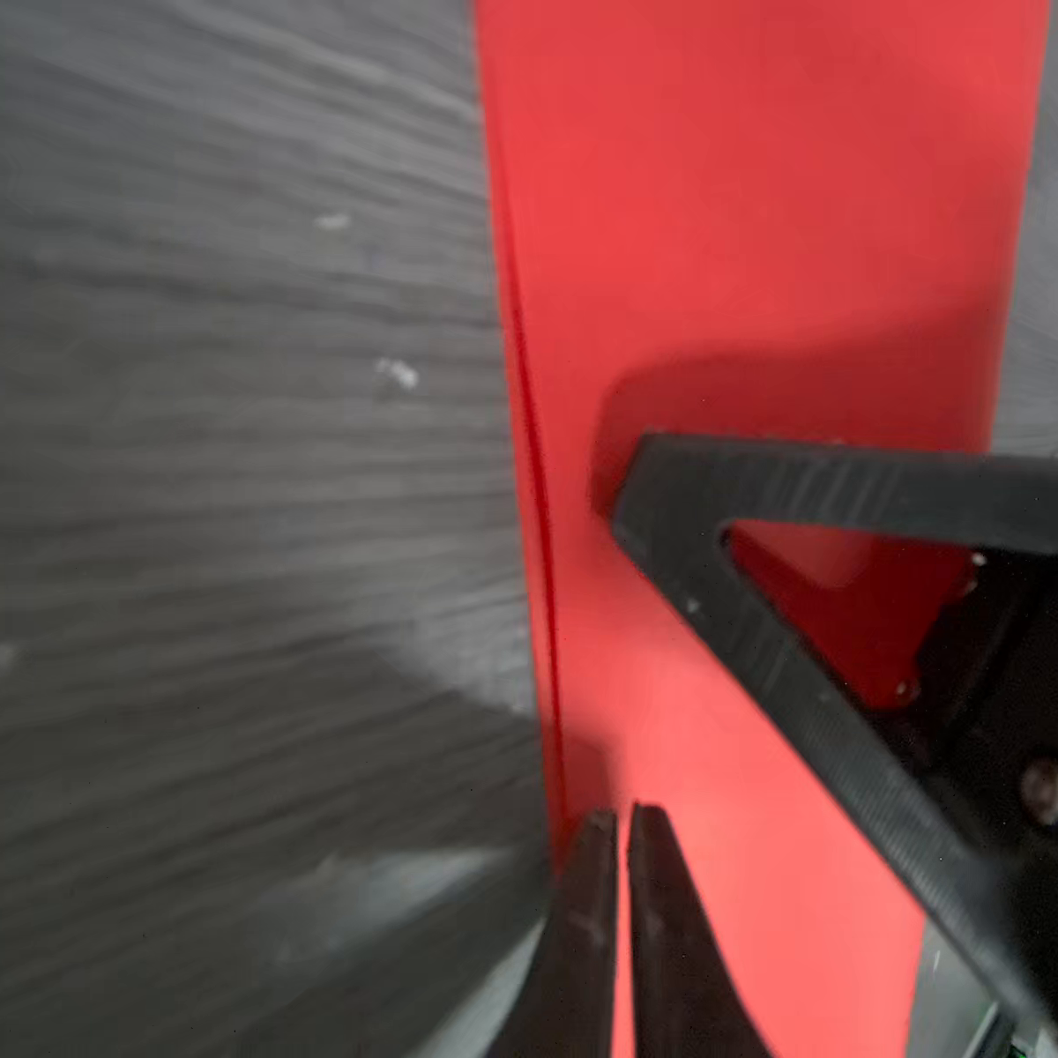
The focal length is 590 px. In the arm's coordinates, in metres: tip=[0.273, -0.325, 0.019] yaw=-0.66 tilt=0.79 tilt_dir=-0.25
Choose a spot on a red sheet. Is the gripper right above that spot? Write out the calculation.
Red sheet: pixel (759, 167)
Going straight down, the gripper lands at: (593, 831)
Gap right in the picture ≈ 0.025 m
Gap up in the picture ≈ 0.098 m
Picture right, in the arm's axes = (cos(yaw), sin(yaw)) = (cos(-0.66), sin(-0.66)) = (0.790, -0.613)
Picture up, in the arm's axes = (-sin(yaw), cos(yaw)) = (0.613, 0.790)
Move = gap right * picture right + gap up * picture up = 0.025 * (0.790, -0.613) + 0.098 * (0.613, 0.790) = (0.080, 0.062) m
Target = tip + move = (0.273, -0.325) + (0.080, 0.062) = (0.353, -0.263) m
Distance to move = sqrt(0.080^2 + 0.062^2) = 0.101 m
Lined up (within 0.02 m)? 0.101 >= 0.02, so no
